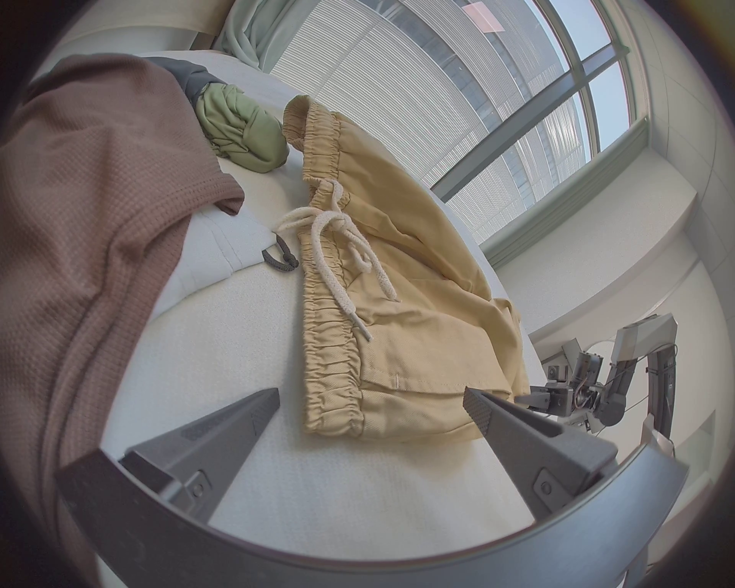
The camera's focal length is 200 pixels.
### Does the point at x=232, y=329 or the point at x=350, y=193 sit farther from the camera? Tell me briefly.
Probably the point at x=350, y=193.

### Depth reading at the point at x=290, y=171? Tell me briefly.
Depth: 19.0 centimetres.

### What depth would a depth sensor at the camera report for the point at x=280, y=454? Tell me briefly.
Close to 6.6 centimetres.

